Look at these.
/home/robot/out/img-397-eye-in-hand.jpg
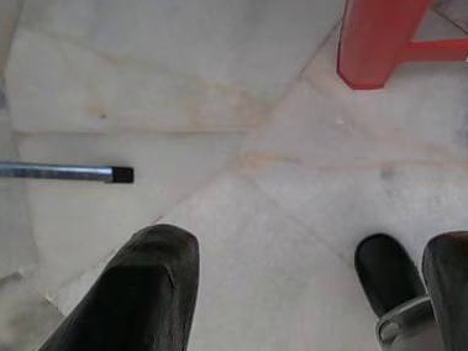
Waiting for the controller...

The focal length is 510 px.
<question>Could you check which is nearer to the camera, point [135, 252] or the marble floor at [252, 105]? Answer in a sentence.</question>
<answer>Point [135, 252] is closer.</answer>
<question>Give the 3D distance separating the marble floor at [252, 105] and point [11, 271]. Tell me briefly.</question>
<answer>Straight line: 419 mm.</answer>
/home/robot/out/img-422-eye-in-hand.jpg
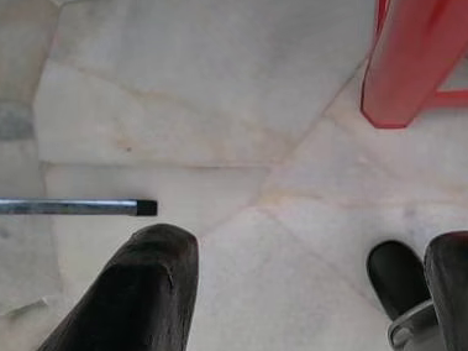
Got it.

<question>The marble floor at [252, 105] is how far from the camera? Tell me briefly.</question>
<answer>688 mm or so.</answer>
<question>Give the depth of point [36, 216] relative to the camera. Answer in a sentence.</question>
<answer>It's roughly 759 mm from the lens.</answer>
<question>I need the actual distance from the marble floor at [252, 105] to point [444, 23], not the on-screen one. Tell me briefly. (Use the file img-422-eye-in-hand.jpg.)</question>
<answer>Roughly 367 mm in a straight line.</answer>
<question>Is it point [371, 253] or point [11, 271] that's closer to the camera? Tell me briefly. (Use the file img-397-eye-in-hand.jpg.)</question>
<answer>Point [371, 253].</answer>
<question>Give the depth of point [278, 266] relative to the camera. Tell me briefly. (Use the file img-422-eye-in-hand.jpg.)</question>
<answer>Maybe 667 mm.</answer>
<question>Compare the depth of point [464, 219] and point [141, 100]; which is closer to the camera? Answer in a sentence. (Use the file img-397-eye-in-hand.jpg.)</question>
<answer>I'd say point [464, 219].</answer>
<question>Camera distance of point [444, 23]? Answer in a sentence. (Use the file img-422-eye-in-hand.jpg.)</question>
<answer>It's about 340 mm away.</answer>
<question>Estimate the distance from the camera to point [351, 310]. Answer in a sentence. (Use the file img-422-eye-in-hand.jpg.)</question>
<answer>Point [351, 310] sits about 639 mm away.</answer>
